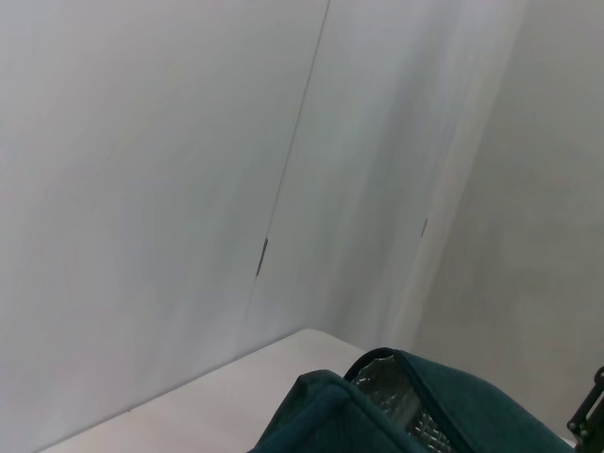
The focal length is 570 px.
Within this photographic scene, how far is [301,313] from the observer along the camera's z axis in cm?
80.2

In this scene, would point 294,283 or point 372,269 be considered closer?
point 294,283

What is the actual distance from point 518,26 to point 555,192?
46.8 cm

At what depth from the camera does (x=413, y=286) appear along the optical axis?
57.70 inches

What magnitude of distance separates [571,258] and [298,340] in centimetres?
111.7

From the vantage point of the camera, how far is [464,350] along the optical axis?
1732 mm

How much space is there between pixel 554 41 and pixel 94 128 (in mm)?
1550

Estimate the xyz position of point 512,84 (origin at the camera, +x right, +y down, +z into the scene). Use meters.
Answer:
(0.614, -0.411, 1.640)

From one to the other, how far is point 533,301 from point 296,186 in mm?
1224

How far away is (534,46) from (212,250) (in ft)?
4.615

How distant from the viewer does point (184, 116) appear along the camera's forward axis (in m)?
0.442

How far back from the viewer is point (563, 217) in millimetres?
1601

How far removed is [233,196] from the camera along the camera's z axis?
1.775ft

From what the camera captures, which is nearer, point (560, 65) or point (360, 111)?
point (360, 111)

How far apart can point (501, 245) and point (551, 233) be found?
0.135m

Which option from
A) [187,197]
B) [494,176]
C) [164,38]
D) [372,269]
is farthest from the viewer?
[494,176]

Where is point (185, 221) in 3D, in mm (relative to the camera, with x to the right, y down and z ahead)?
(-93, -7, 487)

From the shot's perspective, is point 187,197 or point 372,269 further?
point 372,269

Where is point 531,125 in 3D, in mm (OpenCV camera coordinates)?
(661, -293, 1624)

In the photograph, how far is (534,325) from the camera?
164.6cm

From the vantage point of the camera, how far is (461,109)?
50.38 inches

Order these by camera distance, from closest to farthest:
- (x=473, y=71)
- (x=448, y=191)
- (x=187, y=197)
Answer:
(x=187, y=197) → (x=473, y=71) → (x=448, y=191)

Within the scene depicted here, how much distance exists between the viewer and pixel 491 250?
1686 millimetres
